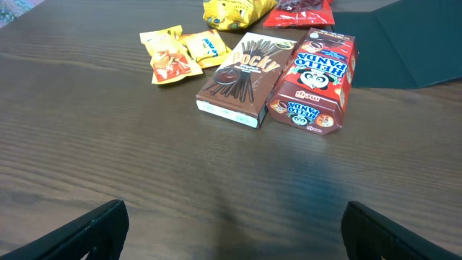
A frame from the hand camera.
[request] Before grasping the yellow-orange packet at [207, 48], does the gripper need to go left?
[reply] Yes.
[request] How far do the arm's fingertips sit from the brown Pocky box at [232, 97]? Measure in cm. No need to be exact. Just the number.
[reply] 18
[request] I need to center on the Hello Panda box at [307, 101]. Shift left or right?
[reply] right
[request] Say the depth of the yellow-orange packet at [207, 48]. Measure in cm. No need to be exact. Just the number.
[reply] 32
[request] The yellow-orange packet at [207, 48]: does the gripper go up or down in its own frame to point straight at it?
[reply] up
